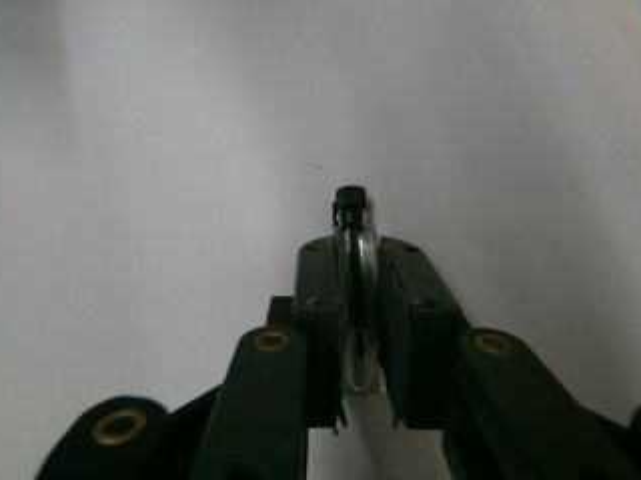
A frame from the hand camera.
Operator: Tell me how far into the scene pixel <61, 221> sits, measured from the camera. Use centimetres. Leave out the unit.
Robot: 12.3
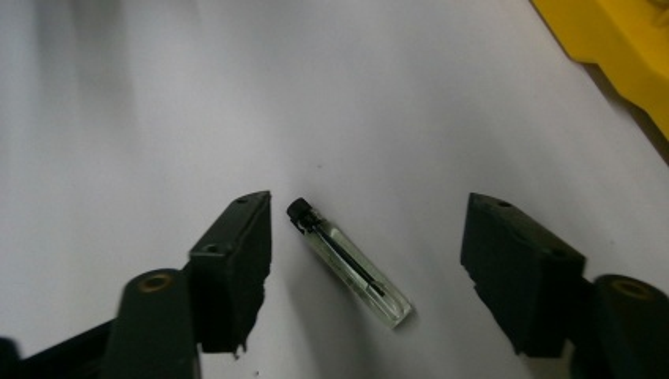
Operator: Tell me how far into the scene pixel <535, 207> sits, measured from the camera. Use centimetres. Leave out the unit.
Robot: 12.4
